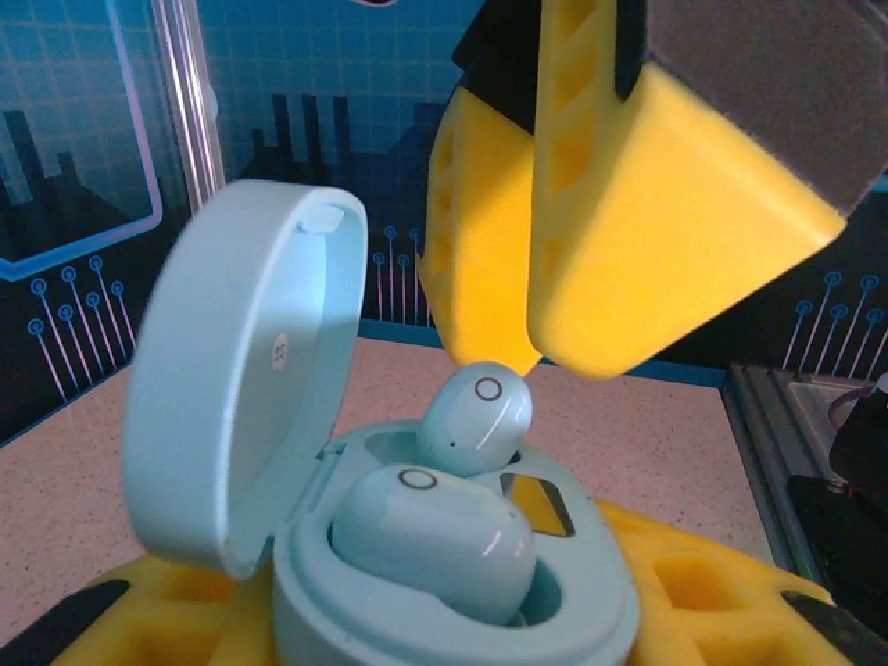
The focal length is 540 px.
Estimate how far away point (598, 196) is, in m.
0.067
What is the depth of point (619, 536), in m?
0.077
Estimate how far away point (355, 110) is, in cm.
67.1
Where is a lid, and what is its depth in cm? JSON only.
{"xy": [196, 509], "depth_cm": 5.5}
